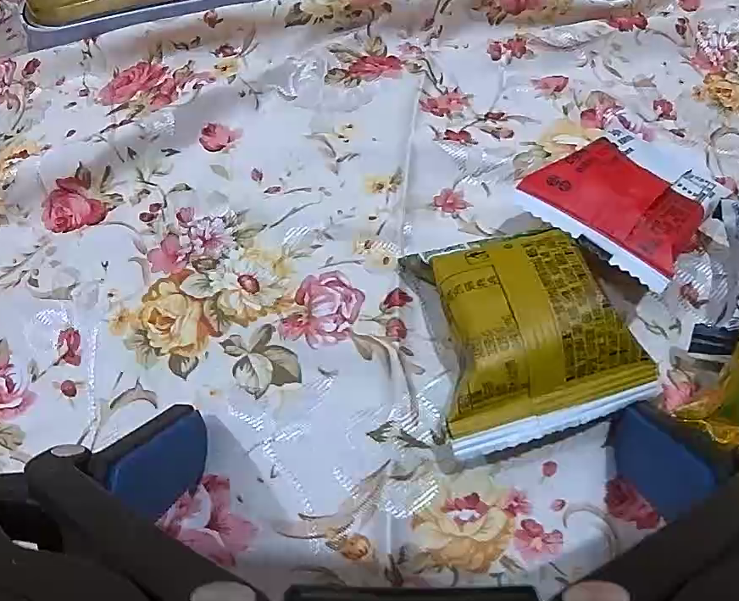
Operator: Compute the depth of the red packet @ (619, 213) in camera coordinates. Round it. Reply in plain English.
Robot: 0.15 meters, roughly.
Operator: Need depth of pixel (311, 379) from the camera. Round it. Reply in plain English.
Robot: That's 0.16 meters.
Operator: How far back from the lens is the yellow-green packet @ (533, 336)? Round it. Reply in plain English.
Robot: The yellow-green packet @ (533, 336) sits about 0.14 meters away.
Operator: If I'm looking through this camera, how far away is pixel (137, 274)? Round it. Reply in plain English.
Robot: It's 0.18 meters away.
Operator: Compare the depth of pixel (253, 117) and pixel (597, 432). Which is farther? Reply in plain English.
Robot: Pixel (253, 117) is the more distant one.
